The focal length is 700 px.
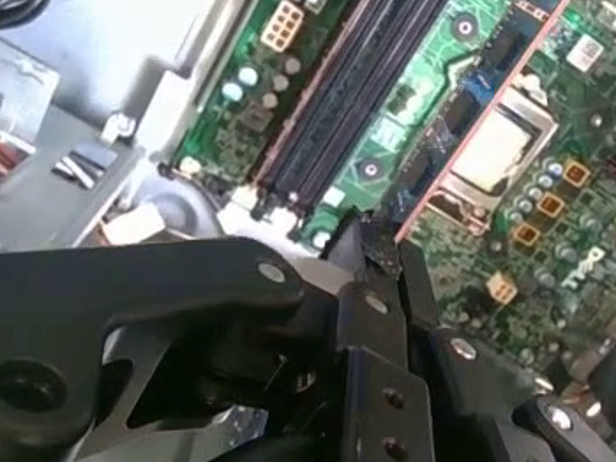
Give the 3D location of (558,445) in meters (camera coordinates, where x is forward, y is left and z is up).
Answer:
(0.103, -0.039, -0.033)

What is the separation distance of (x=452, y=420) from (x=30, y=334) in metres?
0.060

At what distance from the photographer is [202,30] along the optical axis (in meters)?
0.328

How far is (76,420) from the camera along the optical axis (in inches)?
2.70

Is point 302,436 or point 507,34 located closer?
point 302,436

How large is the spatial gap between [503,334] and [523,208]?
0.076 m

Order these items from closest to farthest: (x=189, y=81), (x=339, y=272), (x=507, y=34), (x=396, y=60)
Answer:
(x=339, y=272) → (x=507, y=34) → (x=396, y=60) → (x=189, y=81)

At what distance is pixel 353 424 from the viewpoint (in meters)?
0.082

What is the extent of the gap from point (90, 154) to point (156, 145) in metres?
0.035

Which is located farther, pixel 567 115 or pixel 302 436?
pixel 567 115

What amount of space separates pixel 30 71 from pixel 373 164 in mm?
149

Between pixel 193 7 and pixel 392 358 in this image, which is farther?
pixel 193 7

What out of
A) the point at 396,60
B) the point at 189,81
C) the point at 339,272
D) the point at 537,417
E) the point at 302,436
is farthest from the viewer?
the point at 189,81

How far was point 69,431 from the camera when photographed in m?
0.067

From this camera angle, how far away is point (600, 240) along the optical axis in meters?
0.343

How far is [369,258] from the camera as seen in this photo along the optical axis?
5.64 inches

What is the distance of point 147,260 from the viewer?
0.324 feet

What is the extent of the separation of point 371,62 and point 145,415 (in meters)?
0.235

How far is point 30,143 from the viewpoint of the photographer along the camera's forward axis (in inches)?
11.62

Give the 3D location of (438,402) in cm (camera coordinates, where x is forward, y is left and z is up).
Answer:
(10.7, -2.1, -2.7)

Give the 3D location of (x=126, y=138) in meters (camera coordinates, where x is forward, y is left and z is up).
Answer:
(0.335, 0.084, 0.042)

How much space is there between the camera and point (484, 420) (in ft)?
0.316
